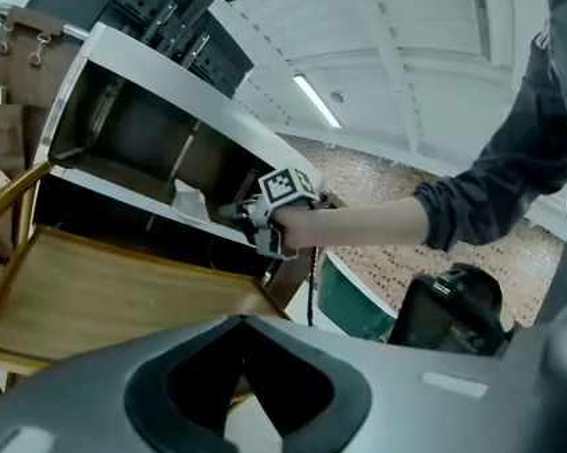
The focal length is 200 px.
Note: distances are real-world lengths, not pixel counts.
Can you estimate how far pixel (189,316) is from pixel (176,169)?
about 669mm

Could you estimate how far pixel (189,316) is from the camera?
about 361mm

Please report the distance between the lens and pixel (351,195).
about 3631mm

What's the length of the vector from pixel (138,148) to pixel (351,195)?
about 3494mm

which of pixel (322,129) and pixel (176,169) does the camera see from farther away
pixel (322,129)

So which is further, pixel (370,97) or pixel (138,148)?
pixel (370,97)

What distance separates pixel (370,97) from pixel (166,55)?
about 3087mm

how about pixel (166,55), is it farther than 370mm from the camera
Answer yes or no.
yes

